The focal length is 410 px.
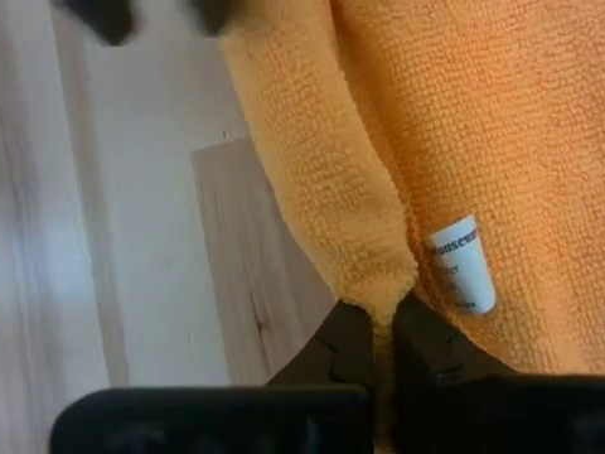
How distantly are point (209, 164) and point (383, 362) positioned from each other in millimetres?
85

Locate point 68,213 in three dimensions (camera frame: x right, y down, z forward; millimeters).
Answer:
(-82, -5, 149)

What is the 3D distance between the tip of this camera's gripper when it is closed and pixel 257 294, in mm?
38

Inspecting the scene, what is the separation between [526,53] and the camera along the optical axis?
0.348 ft

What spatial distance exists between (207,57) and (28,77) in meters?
0.071

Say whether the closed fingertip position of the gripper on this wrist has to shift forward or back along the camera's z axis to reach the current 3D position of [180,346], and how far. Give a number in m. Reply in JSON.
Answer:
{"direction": "forward", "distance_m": 0.028}

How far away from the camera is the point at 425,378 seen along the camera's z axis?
6.0 cm

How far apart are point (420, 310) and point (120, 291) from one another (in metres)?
0.104

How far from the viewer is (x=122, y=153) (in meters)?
0.144

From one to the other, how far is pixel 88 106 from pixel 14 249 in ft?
0.193

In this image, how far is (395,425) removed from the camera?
0.256 feet

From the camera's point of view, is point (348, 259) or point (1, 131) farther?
point (1, 131)

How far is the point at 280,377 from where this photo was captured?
0.201 feet

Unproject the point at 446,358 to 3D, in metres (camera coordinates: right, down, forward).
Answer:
(0.023, 0.021, 0.064)

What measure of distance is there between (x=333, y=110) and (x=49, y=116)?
0.370ft

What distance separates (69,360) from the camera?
147 millimetres

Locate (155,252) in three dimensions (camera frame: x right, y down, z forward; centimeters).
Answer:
(-4.9, 0.9, 13.9)

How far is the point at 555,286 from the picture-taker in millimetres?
100

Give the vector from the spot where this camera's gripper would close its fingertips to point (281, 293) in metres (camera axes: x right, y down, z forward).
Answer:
(-0.023, 0.002, 0.020)

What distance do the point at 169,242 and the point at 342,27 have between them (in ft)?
0.281

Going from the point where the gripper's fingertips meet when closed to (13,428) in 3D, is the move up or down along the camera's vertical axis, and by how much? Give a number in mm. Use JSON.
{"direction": "down", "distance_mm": 53}

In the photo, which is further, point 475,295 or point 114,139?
point 114,139

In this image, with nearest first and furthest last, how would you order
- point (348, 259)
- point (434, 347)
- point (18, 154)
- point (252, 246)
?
point (434, 347) < point (348, 259) < point (252, 246) < point (18, 154)

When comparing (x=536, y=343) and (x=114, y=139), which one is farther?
(x=114, y=139)

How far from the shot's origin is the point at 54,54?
152 mm

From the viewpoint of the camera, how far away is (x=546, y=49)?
0.106 metres

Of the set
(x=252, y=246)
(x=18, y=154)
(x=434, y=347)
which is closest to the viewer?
(x=434, y=347)
